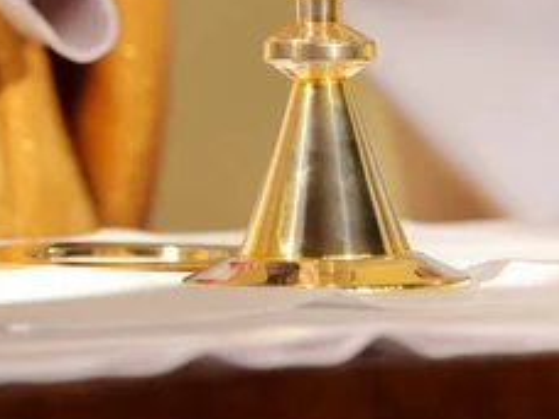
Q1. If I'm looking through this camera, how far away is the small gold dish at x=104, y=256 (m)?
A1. approximately 1.477 m

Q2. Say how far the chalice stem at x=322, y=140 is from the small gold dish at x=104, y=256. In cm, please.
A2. approximately 16.5 cm

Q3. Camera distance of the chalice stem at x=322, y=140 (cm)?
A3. approximately 134.8 cm

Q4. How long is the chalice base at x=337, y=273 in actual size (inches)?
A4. approximately 4.1 in

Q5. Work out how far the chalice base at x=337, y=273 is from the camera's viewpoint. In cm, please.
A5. approximately 131.0 cm

